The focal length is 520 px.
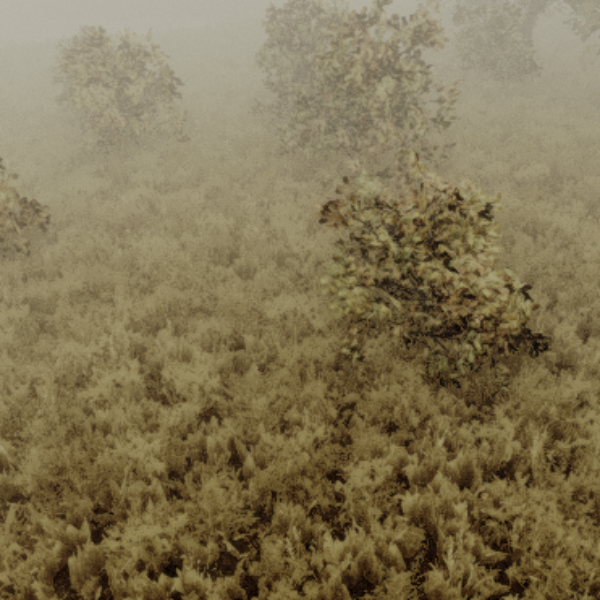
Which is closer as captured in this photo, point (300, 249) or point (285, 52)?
point (300, 249)

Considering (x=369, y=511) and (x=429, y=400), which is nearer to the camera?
(x=369, y=511)

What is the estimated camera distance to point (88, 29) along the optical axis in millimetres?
12127

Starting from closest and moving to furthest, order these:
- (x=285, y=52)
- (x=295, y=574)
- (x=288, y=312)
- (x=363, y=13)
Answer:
1. (x=295, y=574)
2. (x=288, y=312)
3. (x=363, y=13)
4. (x=285, y=52)

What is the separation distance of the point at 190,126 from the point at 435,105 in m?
6.29

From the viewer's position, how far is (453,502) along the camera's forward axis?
13.3 feet

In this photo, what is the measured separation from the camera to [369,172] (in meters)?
9.63

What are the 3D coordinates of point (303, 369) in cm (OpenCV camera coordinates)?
(2, 71, 543)

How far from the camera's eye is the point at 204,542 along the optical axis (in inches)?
163

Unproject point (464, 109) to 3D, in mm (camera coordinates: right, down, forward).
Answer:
(3999, -4684, 12542)

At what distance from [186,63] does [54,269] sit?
46.9 feet

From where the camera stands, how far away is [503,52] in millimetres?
15035

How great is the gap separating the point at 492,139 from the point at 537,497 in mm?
8820

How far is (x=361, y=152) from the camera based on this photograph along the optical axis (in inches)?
404

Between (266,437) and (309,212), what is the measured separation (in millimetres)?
4510

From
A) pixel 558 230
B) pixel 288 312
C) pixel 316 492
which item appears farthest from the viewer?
pixel 558 230

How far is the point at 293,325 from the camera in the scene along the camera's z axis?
19.4 feet

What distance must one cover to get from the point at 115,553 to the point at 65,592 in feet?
1.43

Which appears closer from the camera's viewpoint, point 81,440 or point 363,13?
point 81,440

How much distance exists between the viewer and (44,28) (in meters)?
34.8

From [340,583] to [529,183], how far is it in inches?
310

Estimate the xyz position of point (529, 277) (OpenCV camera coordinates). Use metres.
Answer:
(3.00, -0.32, 6.90)

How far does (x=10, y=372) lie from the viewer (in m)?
5.23
